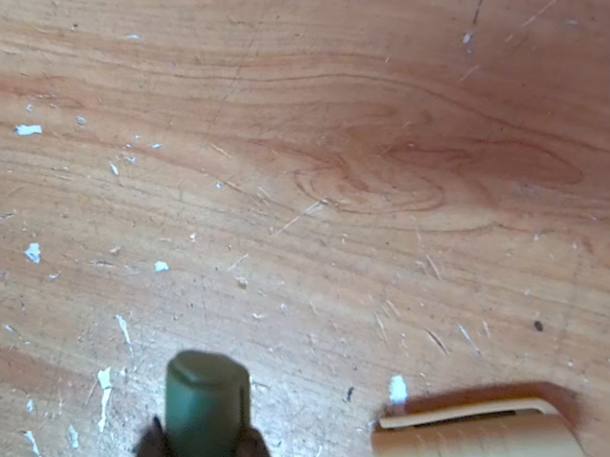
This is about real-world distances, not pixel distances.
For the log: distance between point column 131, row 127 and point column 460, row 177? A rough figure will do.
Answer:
Roughly 11 cm.
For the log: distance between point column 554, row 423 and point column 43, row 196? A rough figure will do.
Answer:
Roughly 18 cm.
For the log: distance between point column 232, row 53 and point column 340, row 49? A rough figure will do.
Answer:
Roughly 4 cm.
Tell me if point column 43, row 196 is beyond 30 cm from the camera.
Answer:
No.
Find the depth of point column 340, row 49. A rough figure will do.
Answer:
Roughly 17 cm.
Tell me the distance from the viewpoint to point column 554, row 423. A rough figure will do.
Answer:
Roughly 17 cm.
